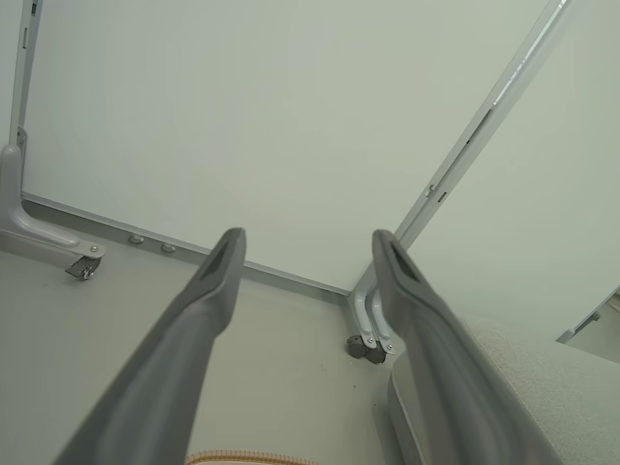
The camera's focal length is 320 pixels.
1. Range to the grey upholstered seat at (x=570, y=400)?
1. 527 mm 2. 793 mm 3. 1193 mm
1
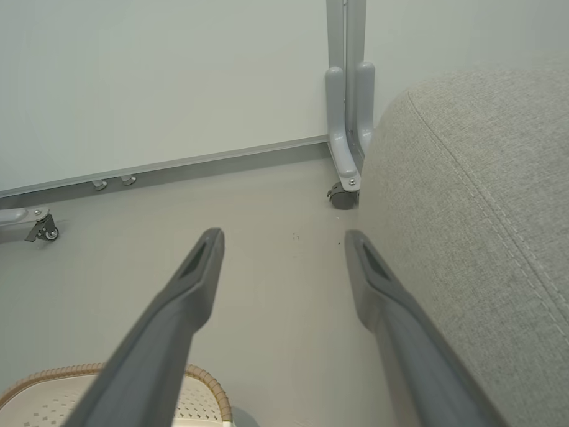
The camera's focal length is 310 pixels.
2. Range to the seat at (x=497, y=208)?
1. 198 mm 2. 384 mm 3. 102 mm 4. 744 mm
1
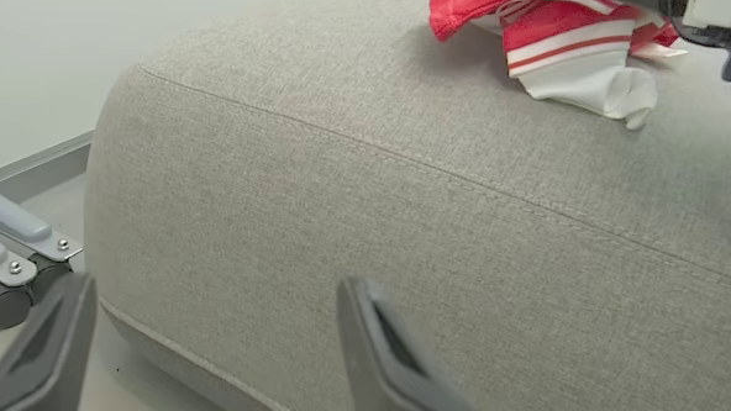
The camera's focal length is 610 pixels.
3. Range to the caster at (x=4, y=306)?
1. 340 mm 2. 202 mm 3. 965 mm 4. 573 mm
4
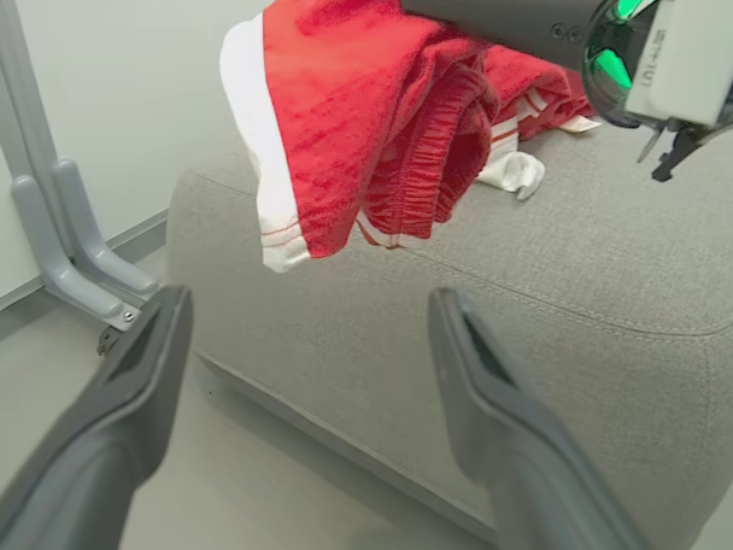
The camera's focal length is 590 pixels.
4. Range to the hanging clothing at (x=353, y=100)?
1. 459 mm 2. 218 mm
2
